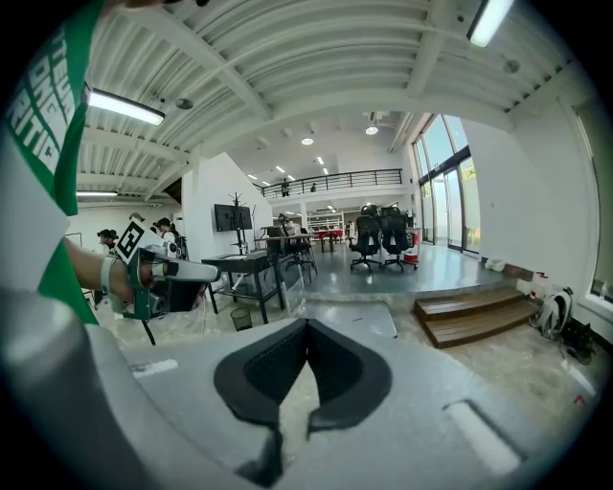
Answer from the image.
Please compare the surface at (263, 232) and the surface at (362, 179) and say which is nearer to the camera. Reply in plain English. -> The surface at (263, 232), it seems.
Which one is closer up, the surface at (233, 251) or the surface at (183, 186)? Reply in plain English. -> the surface at (183, 186)
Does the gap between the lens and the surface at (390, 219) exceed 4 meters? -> no
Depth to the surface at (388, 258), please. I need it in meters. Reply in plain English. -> Depth: 2.90 meters.
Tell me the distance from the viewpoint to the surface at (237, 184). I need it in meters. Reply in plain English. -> 3.93 meters or so.
